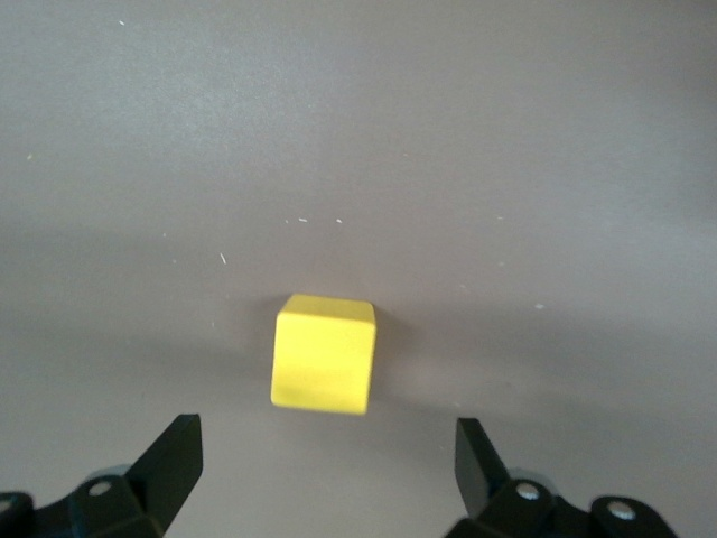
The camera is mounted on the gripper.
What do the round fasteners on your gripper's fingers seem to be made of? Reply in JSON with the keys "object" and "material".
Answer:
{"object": "round fasteners", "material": "metal"}
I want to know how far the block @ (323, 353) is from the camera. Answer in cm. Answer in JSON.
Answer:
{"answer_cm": 22.2}
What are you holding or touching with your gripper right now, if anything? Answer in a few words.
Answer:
Nothing
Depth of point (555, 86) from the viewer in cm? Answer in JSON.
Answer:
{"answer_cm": 23.7}
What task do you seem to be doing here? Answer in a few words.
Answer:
Reaching to pick up a yellow block
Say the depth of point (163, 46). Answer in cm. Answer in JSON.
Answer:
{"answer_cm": 24.0}
